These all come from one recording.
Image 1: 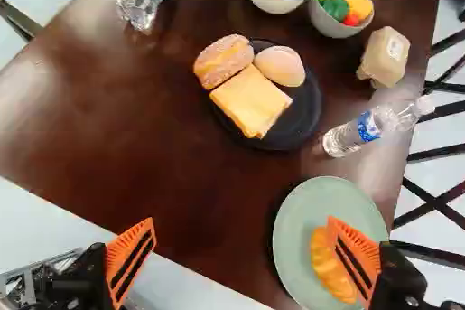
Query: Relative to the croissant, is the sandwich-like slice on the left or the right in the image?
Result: Left.
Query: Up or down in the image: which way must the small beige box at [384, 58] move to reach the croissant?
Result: Down.
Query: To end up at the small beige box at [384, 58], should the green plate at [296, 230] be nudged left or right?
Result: Right.
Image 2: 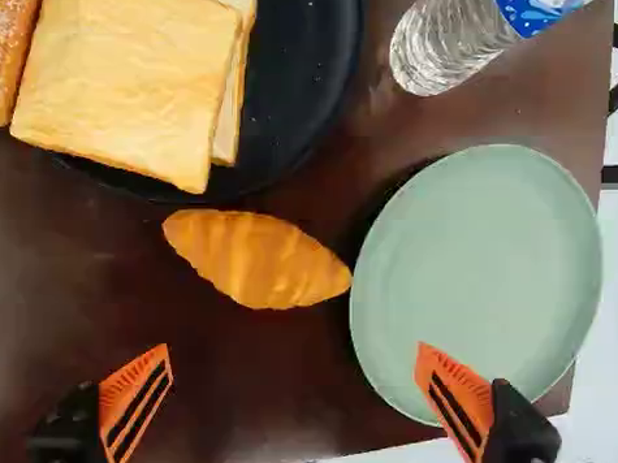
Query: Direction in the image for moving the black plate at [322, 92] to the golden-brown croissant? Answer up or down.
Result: Down.
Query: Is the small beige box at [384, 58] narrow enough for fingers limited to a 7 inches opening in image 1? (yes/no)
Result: Yes.
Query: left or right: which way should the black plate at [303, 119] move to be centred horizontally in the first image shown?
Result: Left.
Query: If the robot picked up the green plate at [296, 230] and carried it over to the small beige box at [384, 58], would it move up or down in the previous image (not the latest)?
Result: Up.
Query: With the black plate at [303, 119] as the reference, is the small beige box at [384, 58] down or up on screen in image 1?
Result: Up.
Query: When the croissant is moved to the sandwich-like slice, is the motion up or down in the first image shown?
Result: Up.
